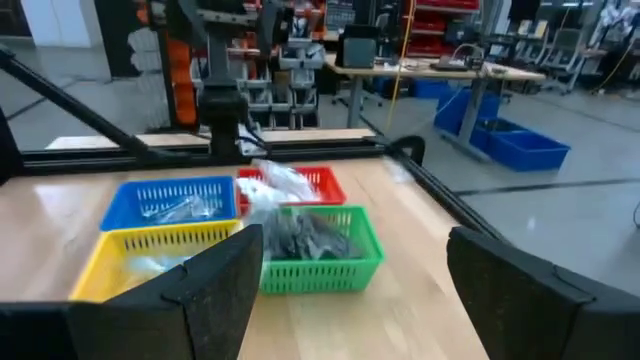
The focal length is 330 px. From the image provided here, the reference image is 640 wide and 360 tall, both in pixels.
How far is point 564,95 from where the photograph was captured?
17.274 feet

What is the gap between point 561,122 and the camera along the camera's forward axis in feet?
13.212

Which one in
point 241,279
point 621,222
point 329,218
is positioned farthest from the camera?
point 621,222

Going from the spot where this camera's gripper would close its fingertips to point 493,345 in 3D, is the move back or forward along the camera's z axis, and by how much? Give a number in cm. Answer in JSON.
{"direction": "back", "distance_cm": 2.9}

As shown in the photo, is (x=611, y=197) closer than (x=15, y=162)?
No

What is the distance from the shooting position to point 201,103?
57.0cm

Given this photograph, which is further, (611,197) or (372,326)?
(611,197)

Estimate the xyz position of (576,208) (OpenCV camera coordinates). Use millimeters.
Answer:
(1787, 185, 2230)

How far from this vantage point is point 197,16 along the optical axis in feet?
1.219

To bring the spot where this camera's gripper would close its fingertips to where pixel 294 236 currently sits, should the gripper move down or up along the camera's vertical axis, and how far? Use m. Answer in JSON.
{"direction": "down", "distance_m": 0.046}

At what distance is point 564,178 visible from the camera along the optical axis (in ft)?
8.690

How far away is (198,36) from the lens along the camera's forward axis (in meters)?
0.364

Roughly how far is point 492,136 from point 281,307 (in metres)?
3.028

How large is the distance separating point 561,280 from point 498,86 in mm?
3525

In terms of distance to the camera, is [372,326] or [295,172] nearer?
[372,326]

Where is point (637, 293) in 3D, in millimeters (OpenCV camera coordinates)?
(1539, 542, 1554)

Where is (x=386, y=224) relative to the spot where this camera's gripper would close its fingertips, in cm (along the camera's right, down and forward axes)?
(9.2, 4.8, 39.8)

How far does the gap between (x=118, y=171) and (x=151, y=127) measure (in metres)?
2.410

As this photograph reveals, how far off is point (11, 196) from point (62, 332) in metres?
0.659

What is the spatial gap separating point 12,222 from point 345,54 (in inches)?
76.85

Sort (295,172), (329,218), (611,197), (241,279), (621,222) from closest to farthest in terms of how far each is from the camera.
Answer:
(241,279) → (329,218) → (295,172) → (621,222) → (611,197)

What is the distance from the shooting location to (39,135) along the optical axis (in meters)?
2.532

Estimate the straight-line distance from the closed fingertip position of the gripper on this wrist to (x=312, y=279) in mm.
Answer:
266

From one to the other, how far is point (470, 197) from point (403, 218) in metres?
1.979

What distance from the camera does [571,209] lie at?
221.1 centimetres

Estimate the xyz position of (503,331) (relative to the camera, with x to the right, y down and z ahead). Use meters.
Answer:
(0.044, 0.036, 0.077)

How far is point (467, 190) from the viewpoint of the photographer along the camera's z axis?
235.9 cm
